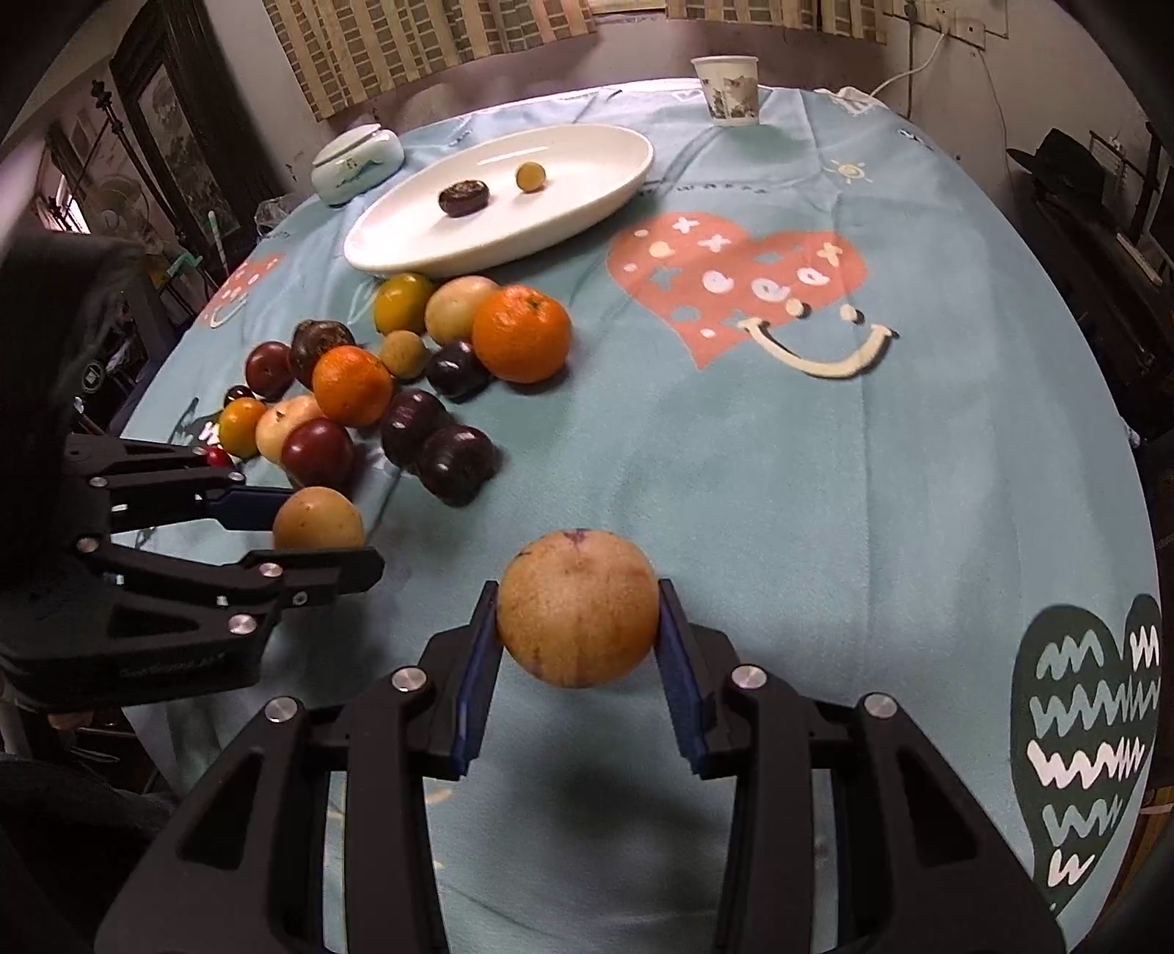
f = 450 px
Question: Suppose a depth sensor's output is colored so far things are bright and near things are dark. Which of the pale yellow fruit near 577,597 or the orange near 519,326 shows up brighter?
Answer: The orange

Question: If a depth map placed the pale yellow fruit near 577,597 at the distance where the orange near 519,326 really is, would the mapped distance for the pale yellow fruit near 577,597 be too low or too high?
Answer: Too high

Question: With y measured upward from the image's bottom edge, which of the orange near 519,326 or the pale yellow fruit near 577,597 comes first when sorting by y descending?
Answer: The orange

